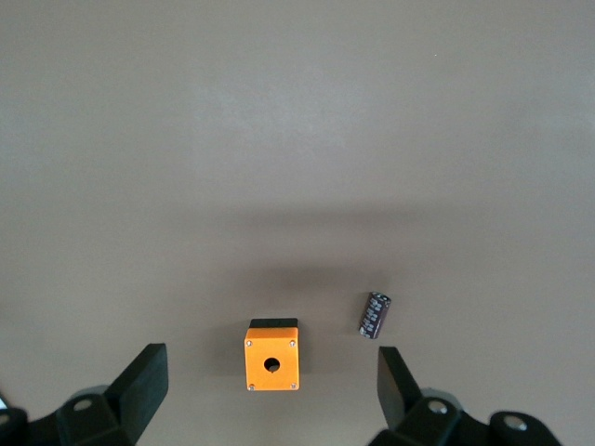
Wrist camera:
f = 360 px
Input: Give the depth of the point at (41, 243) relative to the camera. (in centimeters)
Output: 52.3 centimeters.
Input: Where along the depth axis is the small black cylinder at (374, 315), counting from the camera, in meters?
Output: 0.518 meters.
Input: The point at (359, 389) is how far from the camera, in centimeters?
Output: 56.5 centimeters.
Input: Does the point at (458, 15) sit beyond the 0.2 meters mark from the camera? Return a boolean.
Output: True
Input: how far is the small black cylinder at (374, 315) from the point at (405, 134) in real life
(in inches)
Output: 10.2 inches.
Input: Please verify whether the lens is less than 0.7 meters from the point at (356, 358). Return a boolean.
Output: True
